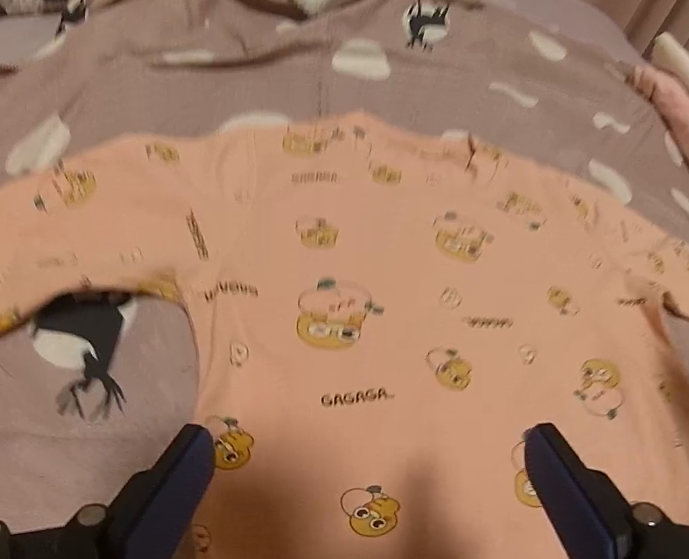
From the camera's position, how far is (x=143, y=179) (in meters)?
0.241

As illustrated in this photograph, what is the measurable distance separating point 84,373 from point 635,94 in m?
0.813

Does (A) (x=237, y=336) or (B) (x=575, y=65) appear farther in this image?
(B) (x=575, y=65)

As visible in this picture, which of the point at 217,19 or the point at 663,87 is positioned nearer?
the point at 217,19

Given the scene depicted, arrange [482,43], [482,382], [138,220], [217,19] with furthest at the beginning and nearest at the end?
[482,43], [217,19], [138,220], [482,382]

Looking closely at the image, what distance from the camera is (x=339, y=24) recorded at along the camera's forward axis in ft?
1.441

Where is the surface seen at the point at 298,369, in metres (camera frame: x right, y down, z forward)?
(-0.022, 0.043, 0.194)

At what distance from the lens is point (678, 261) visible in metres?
0.336

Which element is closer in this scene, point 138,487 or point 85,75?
point 138,487

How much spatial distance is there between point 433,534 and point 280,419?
0.087 m

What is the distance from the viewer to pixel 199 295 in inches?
8.05

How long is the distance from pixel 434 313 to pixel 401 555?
133 millimetres

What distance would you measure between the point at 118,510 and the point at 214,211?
0.650 ft

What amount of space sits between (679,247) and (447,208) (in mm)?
304

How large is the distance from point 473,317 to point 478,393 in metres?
0.050

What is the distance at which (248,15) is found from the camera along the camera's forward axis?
46.2cm

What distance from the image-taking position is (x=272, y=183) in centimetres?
27.1

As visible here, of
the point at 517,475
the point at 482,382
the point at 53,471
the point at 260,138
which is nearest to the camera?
the point at 53,471

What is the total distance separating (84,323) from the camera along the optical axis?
0.612 feet

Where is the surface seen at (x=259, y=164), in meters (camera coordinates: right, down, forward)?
(-0.060, -0.082, 0.282)

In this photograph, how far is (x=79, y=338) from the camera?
0.593ft

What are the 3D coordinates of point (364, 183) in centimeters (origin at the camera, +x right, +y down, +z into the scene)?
(1.3, -6.9, 28.9)

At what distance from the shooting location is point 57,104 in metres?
0.288
